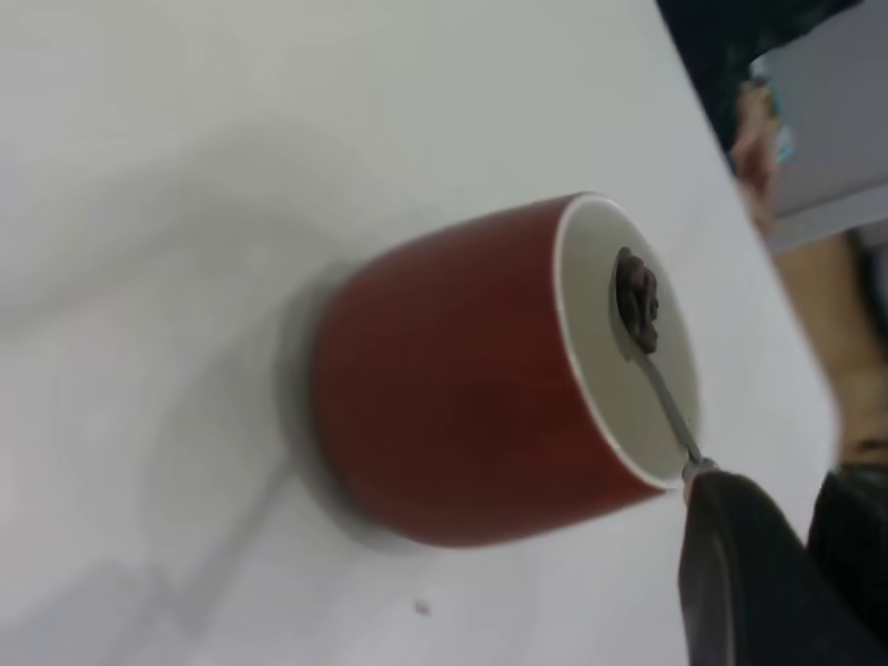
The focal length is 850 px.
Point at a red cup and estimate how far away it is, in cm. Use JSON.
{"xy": [458, 375], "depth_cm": 20.8}
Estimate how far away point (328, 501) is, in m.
0.25
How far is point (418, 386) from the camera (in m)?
0.21
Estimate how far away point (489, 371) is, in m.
0.20
